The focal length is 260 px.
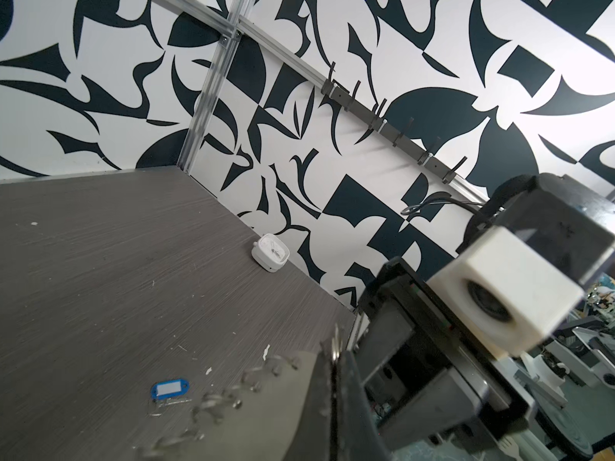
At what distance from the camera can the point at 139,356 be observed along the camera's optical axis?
424 mm

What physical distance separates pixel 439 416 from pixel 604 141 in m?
0.75

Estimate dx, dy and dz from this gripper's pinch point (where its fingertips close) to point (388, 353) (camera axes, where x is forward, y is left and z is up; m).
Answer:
(0.038, -0.034, -0.013)

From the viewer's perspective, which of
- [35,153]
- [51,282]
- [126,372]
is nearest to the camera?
[126,372]

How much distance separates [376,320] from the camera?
14.3 centimetres

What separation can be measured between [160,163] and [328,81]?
0.56 metres

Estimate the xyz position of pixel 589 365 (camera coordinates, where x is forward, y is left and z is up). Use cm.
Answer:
(56.8, -68.1, -30.6)

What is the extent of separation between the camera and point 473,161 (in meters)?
0.60

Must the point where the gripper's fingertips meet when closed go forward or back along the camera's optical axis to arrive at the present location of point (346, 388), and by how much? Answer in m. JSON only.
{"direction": "back", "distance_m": 0.022}

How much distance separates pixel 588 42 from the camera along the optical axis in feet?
1.52

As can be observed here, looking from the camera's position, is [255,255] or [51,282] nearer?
[51,282]

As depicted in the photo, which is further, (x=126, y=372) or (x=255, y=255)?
(x=255, y=255)

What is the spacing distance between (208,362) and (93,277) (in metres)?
0.24

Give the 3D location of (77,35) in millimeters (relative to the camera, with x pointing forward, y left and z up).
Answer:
(505, 419, 334)

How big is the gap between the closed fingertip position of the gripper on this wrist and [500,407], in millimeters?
107

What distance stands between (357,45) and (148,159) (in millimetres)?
658

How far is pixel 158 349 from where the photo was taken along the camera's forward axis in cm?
44.4

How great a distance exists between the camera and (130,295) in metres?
0.49

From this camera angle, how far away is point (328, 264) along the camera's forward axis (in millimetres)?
826

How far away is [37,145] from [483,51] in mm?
961

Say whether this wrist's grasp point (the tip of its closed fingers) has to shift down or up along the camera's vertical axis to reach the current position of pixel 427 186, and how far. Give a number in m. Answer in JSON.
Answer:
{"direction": "up", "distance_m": 0.158}

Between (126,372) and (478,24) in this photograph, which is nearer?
(126,372)

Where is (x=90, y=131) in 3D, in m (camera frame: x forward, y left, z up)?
(0.628, 0.485, 0.210)

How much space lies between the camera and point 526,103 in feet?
1.74

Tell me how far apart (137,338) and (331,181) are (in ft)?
1.78

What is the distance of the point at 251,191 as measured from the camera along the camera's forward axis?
862 mm

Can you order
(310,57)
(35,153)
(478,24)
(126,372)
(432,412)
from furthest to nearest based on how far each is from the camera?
(310,57) > (35,153) > (478,24) > (126,372) > (432,412)
